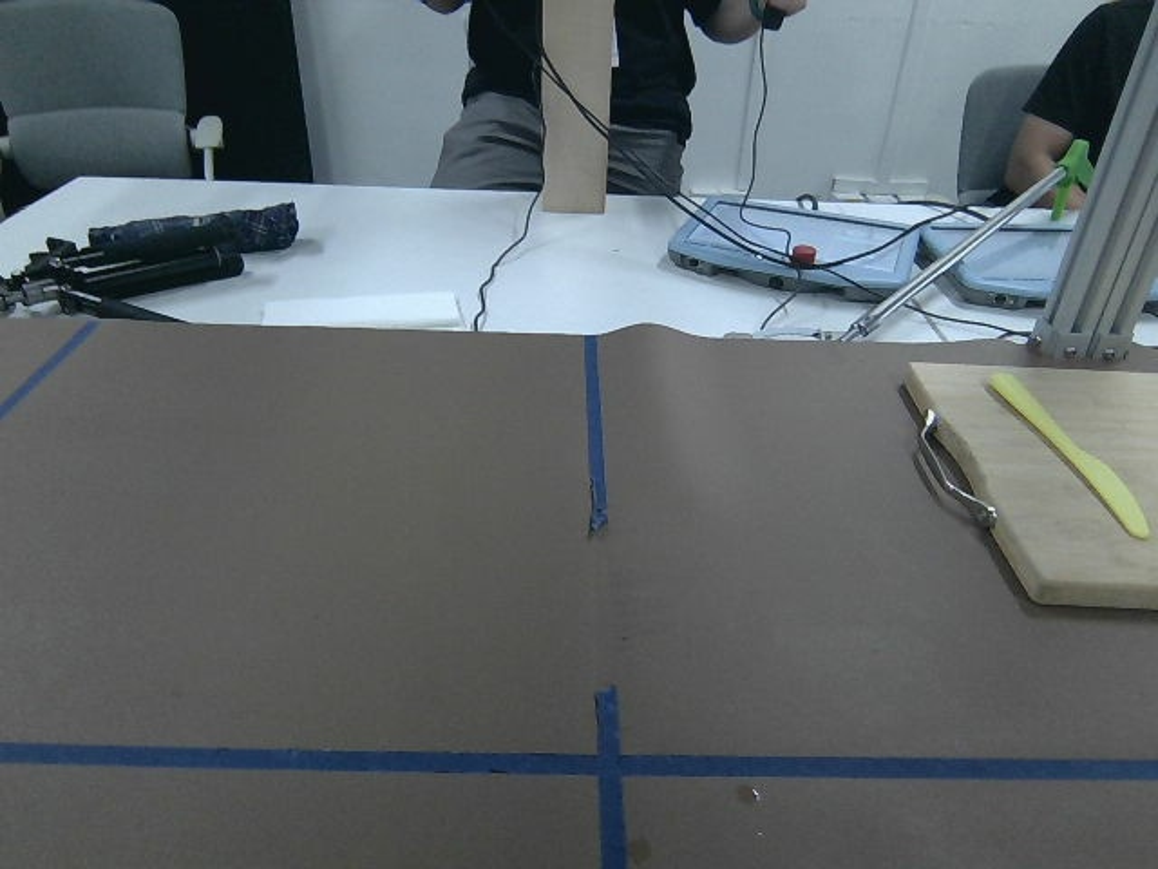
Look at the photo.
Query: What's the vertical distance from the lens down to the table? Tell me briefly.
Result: The camera is at 31.1 centimetres.
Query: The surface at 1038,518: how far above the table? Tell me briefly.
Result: It's 2.0 centimetres up.
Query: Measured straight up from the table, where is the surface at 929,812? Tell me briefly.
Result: It's 0.0 centimetres up.
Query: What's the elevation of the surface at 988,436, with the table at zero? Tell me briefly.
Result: Its height is 2.0 centimetres.
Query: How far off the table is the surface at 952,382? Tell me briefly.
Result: Its height is 2.1 centimetres.
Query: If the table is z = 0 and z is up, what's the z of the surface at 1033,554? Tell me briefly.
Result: It's 1.9 centimetres up.
